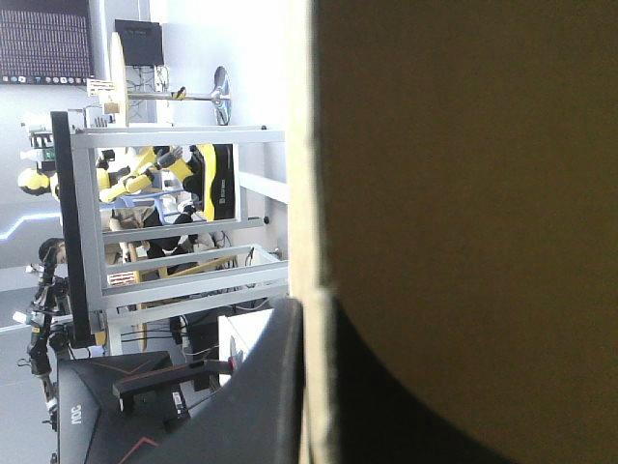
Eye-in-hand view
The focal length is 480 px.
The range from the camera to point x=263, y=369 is 0.08 m.
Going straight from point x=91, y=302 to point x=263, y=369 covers 0.44 m.
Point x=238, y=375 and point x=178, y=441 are 0.02 m apart.
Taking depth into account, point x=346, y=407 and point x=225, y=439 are 0.02 m apart.
